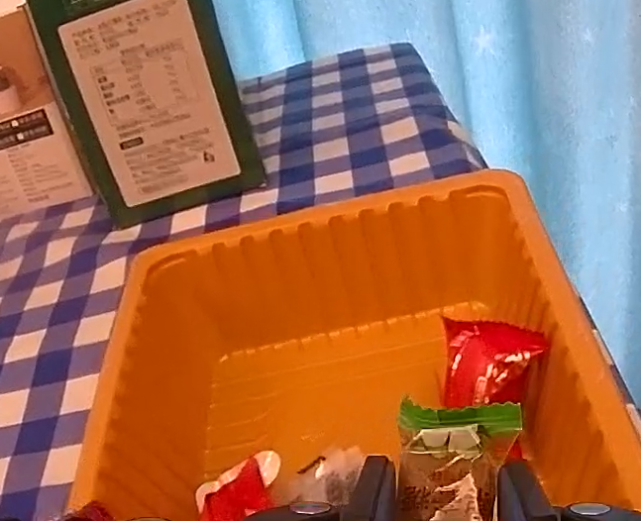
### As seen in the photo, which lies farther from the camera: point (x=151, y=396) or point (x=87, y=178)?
Point (x=87, y=178).

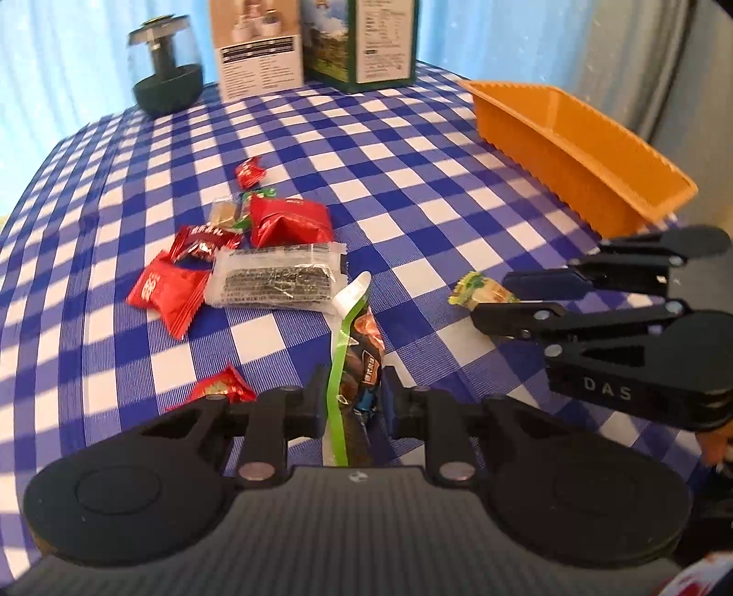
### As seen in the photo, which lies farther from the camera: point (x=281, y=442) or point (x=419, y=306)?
Point (x=419, y=306).

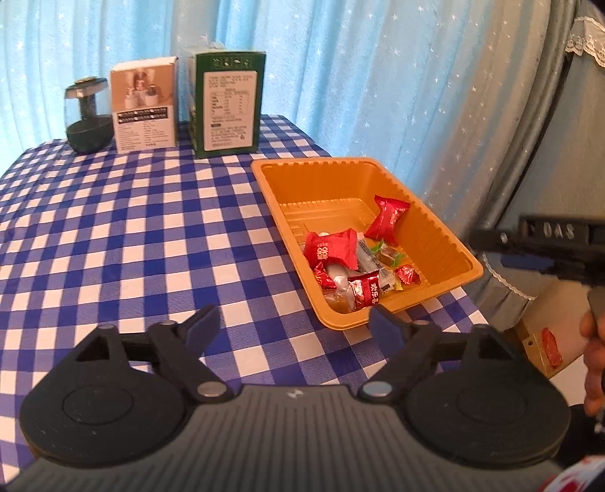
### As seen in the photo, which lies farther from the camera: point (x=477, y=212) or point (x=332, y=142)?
Point (x=477, y=212).

